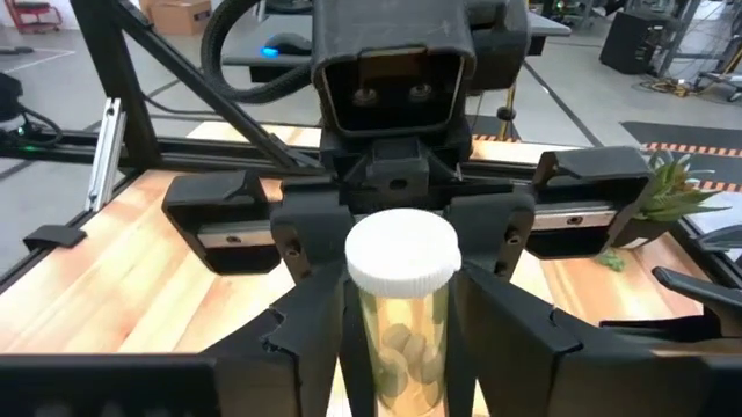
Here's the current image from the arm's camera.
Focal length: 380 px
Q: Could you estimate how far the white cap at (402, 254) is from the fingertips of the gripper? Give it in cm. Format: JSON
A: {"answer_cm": 3.0}
